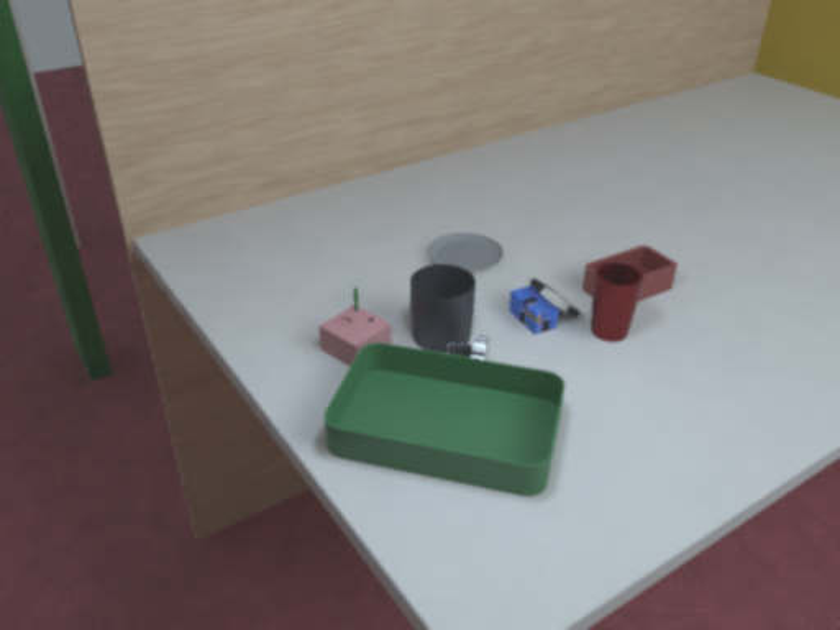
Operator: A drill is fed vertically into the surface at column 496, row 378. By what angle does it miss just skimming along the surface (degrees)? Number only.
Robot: 0
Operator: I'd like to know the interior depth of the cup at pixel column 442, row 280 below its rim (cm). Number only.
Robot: 9
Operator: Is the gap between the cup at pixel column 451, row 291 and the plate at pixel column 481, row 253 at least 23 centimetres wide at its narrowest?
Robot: Nope.
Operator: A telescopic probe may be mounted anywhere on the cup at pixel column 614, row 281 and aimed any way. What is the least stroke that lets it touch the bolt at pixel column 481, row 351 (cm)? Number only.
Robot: 16
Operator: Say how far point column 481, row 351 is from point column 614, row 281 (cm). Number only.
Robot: 24
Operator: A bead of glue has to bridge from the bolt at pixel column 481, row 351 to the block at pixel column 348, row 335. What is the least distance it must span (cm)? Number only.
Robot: 9
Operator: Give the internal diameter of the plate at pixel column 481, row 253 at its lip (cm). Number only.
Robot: 13
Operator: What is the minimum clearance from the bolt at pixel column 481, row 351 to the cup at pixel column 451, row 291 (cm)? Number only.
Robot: 1
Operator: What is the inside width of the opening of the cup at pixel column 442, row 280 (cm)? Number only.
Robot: 9
